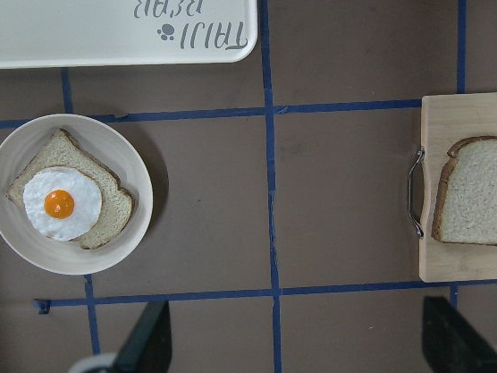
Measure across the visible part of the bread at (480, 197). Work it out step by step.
Physical span ≈ 13.4 cm
Opposite edges: (475, 244), (489, 136)
Span in the image = sqrt((489 - 475)^2 + (244 - 136)^2) = 109 px
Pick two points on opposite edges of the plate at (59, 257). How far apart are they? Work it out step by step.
Physical span ≈ 19.7 cm
Opposite edges: (69, 114), (69, 274)
Span in the image = 274 - 114 = 160 px
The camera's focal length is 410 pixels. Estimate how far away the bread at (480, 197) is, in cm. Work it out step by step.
Distance from the camera = focal length * physical span / span in the image = 410 * 13.4 / 109 = 50.4 cm
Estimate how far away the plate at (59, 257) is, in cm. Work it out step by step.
Distance from the camera = focal length * physical span / span in the image = 410 * 19.7 / 160 = 50.5 cm
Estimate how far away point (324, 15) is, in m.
0.493
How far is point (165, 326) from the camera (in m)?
0.139
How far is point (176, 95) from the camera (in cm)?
50.5
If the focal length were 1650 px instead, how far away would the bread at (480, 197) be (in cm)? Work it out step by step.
Distance from the camera = focal length * physical span / span in the image = 1650 * 13.4 / 109 = 202.8 cm
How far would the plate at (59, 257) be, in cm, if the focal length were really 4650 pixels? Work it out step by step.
Distance from the camera = focal length * physical span / span in the image = 4650 * 19.7 / 160 = 572.5 cm
